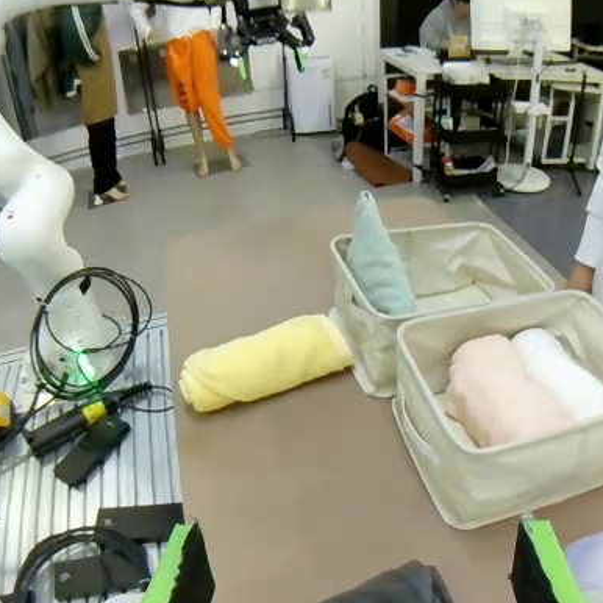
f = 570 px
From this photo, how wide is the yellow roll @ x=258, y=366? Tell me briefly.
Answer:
Best guess: 3.2 inches.
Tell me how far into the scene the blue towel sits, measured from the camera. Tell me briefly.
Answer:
Roughly 30.7 inches.
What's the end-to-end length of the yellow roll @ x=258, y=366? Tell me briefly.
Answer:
Looks like 9.0 inches.
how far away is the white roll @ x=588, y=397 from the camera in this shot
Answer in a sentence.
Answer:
It's 25.5 inches away.
